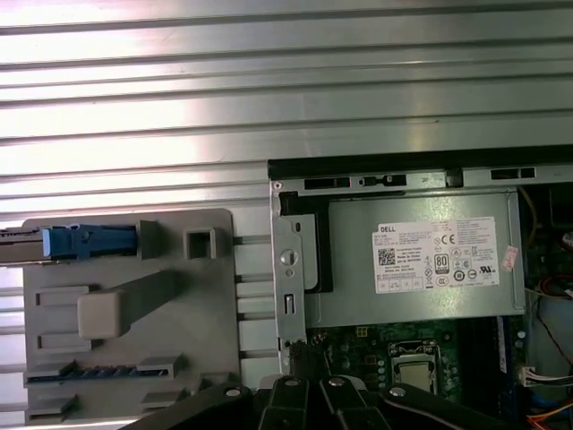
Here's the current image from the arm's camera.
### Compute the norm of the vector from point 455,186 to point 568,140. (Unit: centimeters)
27.2 centimeters

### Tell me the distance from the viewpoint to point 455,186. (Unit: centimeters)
21.0 centimeters

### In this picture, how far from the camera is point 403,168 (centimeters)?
20.7 centimeters

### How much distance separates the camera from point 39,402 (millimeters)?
350 millimeters

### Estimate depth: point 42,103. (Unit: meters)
0.376 meters

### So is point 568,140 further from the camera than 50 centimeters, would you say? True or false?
false

